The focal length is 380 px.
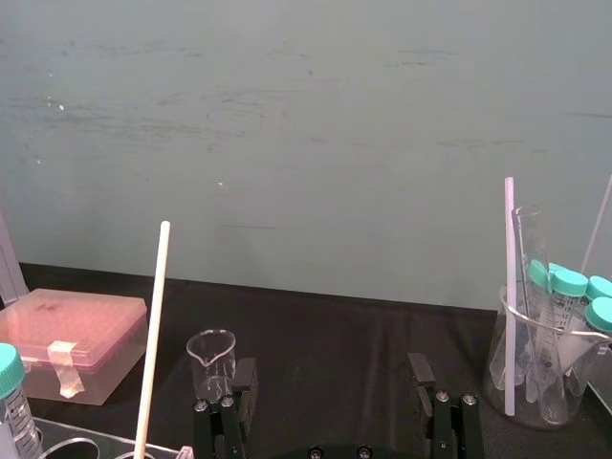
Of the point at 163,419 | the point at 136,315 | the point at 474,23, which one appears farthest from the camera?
the point at 474,23

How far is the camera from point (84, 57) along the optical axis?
68.8 centimetres

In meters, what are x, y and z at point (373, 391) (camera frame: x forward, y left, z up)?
(0.330, -0.056, -0.137)

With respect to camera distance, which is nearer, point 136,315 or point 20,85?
point 136,315

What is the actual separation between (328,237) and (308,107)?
0.247m

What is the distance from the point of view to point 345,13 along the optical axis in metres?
0.599

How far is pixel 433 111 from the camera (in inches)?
24.86

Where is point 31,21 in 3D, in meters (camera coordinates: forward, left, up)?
(0.678, 0.505, 0.388)

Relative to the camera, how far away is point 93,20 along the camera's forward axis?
2.168 ft

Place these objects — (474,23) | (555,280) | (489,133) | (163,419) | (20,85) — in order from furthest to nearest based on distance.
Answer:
(20,85), (489,133), (474,23), (163,419), (555,280)

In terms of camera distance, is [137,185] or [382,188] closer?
[382,188]

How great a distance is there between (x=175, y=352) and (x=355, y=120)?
18.74 inches

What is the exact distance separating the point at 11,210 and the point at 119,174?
0.975 ft

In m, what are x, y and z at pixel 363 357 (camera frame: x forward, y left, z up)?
(0.370, -0.053, -0.120)

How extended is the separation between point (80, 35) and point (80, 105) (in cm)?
12.4

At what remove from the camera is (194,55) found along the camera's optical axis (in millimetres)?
658

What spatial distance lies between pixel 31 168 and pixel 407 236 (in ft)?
2.611

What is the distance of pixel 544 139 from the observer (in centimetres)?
62.1

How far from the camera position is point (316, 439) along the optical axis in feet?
0.932

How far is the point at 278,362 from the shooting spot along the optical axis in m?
0.361

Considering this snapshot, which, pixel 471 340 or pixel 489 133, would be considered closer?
pixel 471 340

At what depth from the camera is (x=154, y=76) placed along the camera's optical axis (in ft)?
2.234

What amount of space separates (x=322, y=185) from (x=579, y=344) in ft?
1.646
